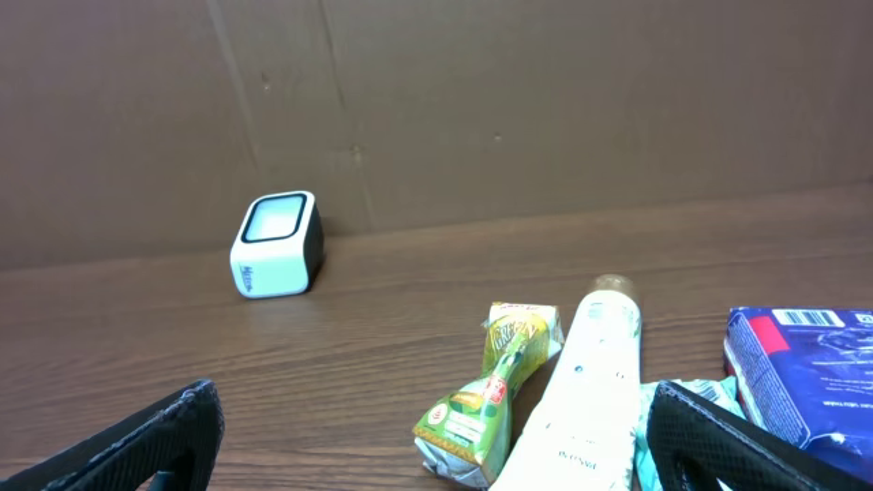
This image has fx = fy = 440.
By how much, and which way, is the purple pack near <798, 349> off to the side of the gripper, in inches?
About 8.4in right.
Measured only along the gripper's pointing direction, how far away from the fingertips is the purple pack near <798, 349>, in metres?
Something like 0.137m.
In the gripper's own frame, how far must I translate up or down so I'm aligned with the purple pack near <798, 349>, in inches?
It's 3.6in down in the gripper's frame.
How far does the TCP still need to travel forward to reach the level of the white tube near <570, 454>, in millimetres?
Close to 107mm.
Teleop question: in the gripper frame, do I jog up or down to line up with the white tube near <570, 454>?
You'd move down.
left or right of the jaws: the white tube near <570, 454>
Looks like right.
